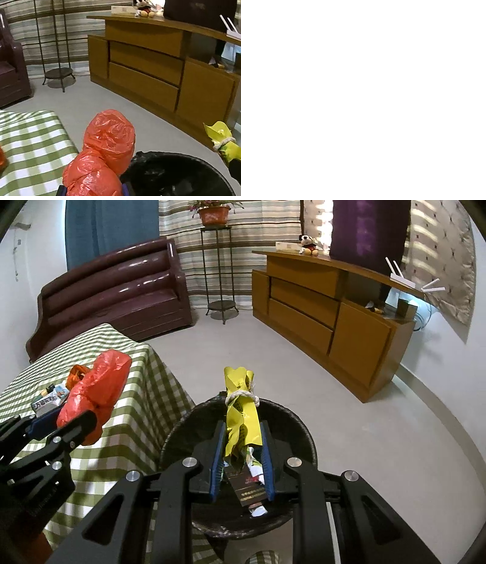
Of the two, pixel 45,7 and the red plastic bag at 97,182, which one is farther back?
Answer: pixel 45,7
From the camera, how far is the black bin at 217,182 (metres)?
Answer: 0.281
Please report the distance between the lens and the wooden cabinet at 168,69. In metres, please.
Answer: 1.166
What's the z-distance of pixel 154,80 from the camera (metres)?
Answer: 1.285
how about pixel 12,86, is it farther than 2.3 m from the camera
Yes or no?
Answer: No
